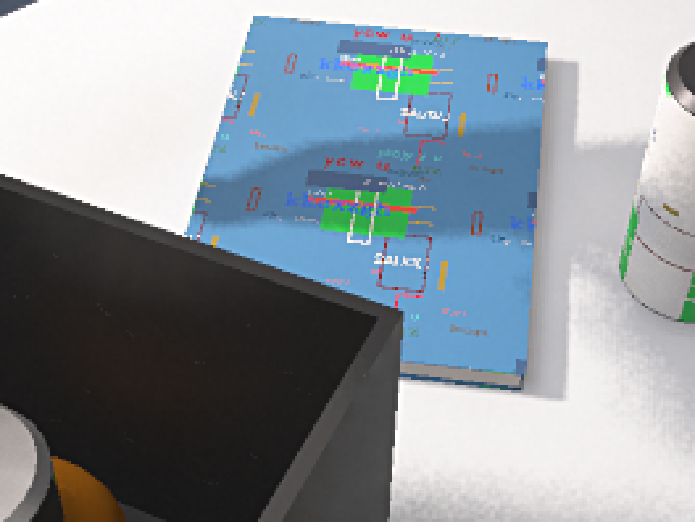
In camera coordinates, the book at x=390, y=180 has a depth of 67.1 cm.
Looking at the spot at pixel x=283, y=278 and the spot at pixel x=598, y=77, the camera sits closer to the spot at pixel x=283, y=278.
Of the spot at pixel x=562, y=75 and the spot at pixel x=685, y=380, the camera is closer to the spot at pixel x=685, y=380.
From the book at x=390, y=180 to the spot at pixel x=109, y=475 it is 22.5 cm.
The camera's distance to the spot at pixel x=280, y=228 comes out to 64.6 cm.
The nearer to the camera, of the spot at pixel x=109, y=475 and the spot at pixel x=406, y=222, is the spot at pixel x=109, y=475.
